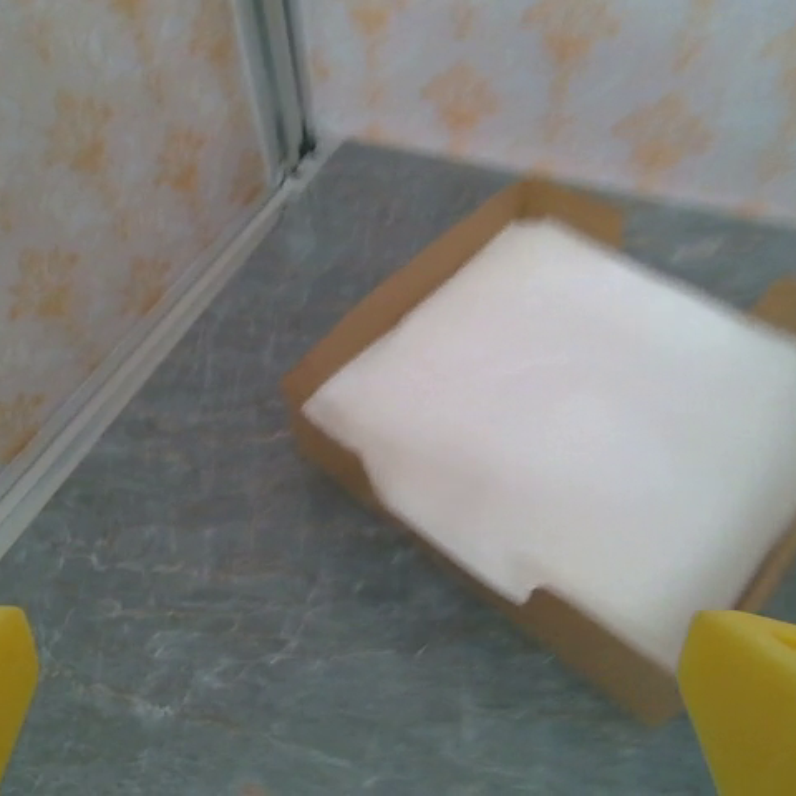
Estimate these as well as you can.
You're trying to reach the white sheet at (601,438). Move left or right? right
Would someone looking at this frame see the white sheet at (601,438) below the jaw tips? no
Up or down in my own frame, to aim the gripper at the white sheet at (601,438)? down
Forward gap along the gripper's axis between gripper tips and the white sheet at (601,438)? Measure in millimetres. 197
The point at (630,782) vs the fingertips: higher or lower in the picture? lower
